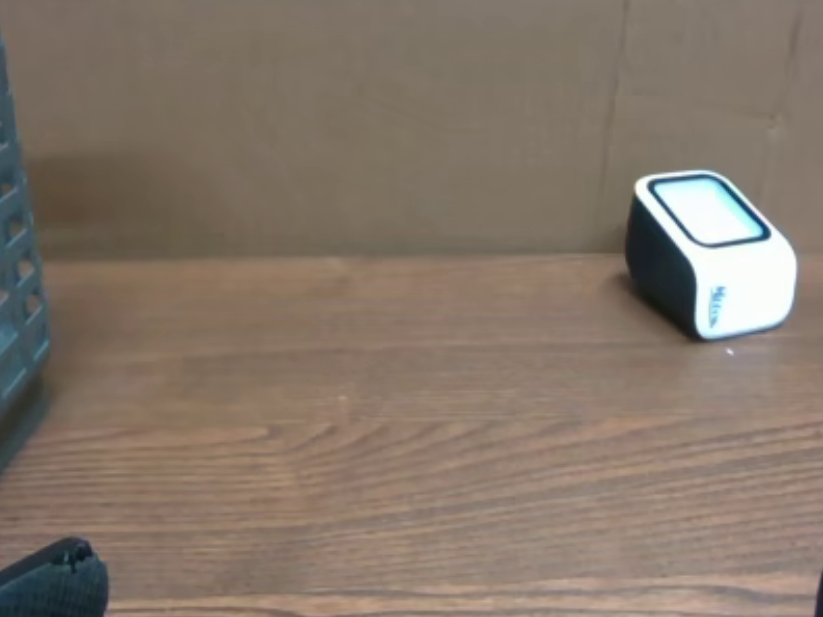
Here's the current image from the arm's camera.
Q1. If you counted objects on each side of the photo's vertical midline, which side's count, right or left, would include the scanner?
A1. right

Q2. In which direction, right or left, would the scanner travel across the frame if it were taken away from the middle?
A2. right

